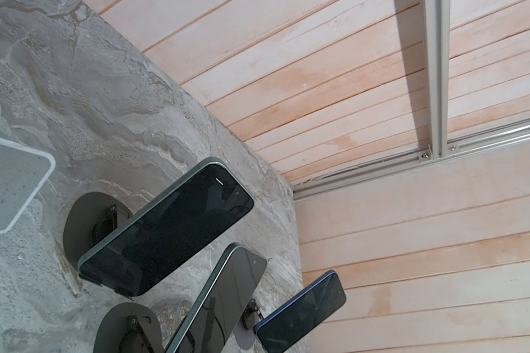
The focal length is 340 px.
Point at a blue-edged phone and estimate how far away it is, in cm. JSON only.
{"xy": [302, 313], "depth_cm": 50.5}
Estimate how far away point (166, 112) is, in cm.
47.5
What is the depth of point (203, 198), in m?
0.282
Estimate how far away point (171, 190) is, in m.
0.266
